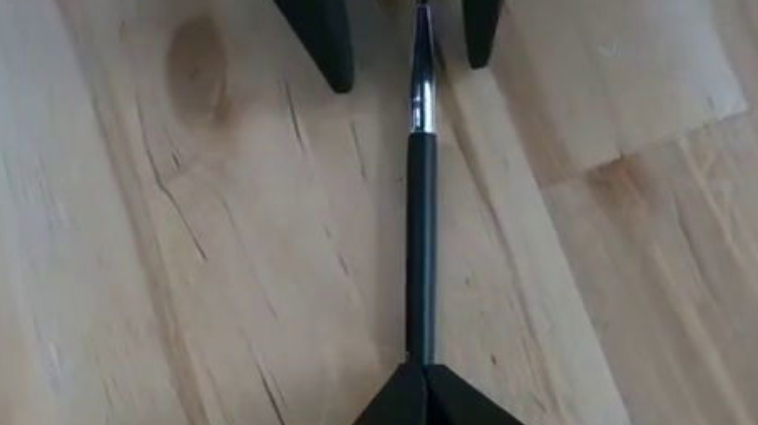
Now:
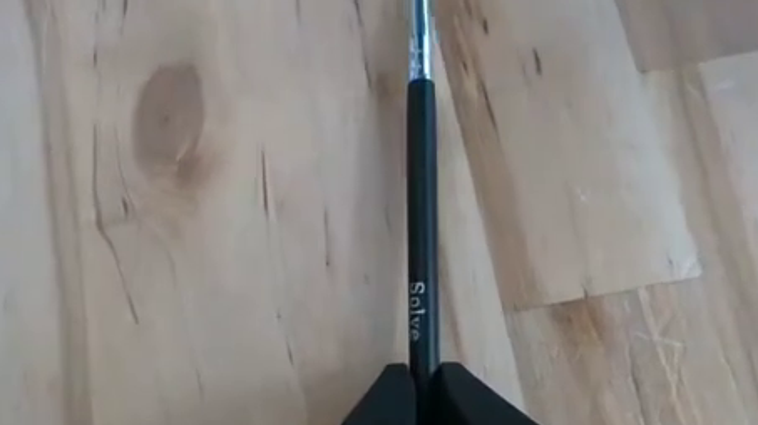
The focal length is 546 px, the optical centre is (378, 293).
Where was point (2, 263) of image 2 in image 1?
[88, 231]
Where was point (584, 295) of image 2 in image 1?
[620, 155]
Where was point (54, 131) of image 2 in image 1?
[104, 106]
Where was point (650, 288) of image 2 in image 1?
[690, 134]
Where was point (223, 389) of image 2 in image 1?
[290, 305]
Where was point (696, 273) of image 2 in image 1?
[742, 109]
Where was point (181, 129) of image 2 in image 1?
[209, 78]
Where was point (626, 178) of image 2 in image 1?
[651, 24]
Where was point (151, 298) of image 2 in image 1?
[214, 237]
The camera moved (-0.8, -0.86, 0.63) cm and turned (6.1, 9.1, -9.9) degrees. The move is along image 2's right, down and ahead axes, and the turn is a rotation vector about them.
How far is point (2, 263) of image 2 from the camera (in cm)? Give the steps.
Same point in image 1: (88, 231)
Lens distortion: small
Without the rotation = (88, 231) rotated by (-6.1, -9.1, 9.9) degrees = (-18, 225)
Disparity in y = 225 - 263 = -38 px
Pixels from centre = 225 - 293 = -68 px
Depth = (focal length * move down - pixels from centre * move ahead) / disparity = (546 * (-0.86) - (-68) * 0.63) / (-38) = (-469.56 - (-42.84)) / (-38) = -426.72 / (-38) = 11.2 cm
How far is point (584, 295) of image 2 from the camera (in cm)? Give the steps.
Same point in image 1: (620, 155)
Lens distortion: small
Without the rotation = (620, 155) rotated by (-6.1, -9.1, 9.9) degrees = (533, 254)
Disparity in x = 533 - 584 = -51 px
Pixels from centre = 533 - 378 = 155 px
Depth = (focal length * move right - pixels from centre * move ahead) / disparity = (546 * (-0.8) - 155 * 0.63) / (-51) = (-436.8 - 97.65) / (-51) = -534.45 / (-51) = 10.5 cm
